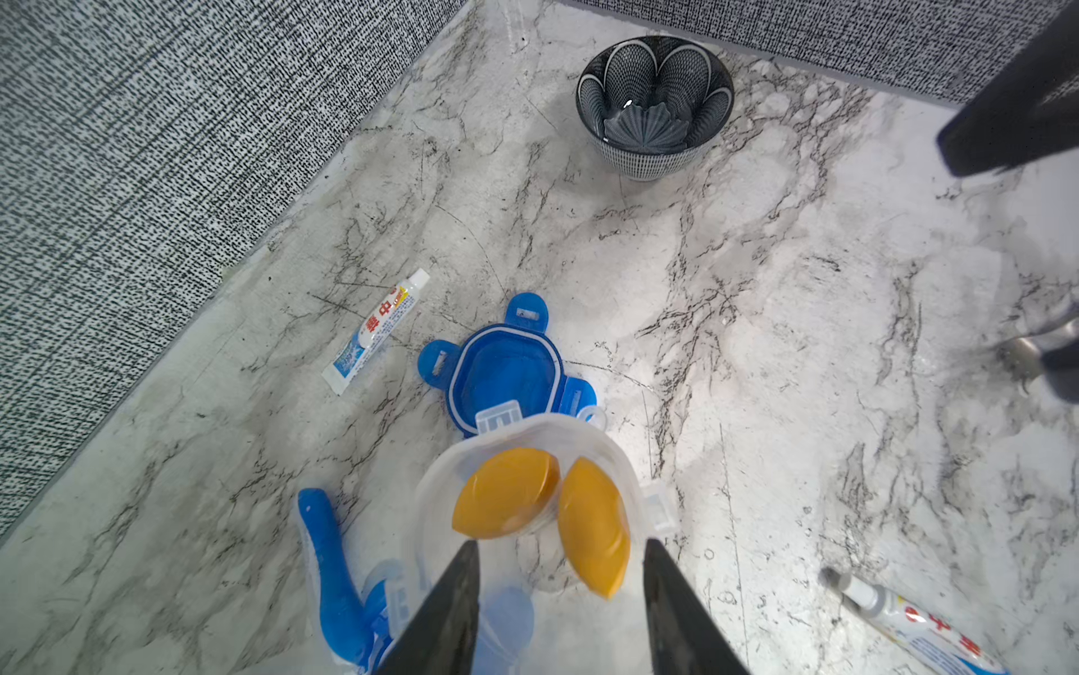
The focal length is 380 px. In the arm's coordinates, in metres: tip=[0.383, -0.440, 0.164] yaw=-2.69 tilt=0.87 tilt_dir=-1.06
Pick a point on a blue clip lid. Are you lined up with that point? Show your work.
Blue clip lid: pixel (503, 367)
Where the gripper would land, going straight down: (570, 532)
Gap right in the image ≈ -0.044 m
Gap up in the image ≈ 0.100 m
Image right, in the arm's axes = (cos(yaw), sin(yaw)) = (cos(-2.69), sin(-2.69)) = (-0.900, -0.436)
Image up, in the arm's axes = (-sin(yaw), cos(yaw)) = (0.436, -0.900)
Move = gap right × image right + gap up × image up = -0.044 × (-0.900, -0.436) + 0.100 × (0.436, -0.900) = (0.083, -0.071) m
New position = tip + move = (0.383, -0.440) + (0.083, -0.071) = (0.466, -0.511) m
Distance to move = √(0.083² + (-0.071)²) = 0.109 m
Lined up (within 0.02 m)? 0.109 ≥ 0.02, so no
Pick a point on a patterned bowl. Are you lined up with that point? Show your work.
Patterned bowl: pixel (653, 85)
Where the gripper would land, going straight down: (570, 532)
Gap right in the image ≈ 0.078 m
Gap up in the image ≈ 0.314 m
Image right, in the arm's axes = (cos(yaw), sin(yaw)) = (cos(-2.69), sin(-2.69)) = (-0.900, -0.436)
Image up, in the arm's axes = (-sin(yaw), cos(yaw)) = (0.436, -0.900)
Move = gap right × image right + gap up × image up = 0.078 × (-0.900, -0.436) + 0.314 × (0.436, -0.900) = (0.067, -0.317) m
New position = tip + move = (0.383, -0.440) + (0.067, -0.317) = (0.450, -0.757) m
Distance to move = √(0.067² + (-0.317)²) = 0.324 m
Lined up (within 0.02 m)? 0.324 ≥ 0.02, so no
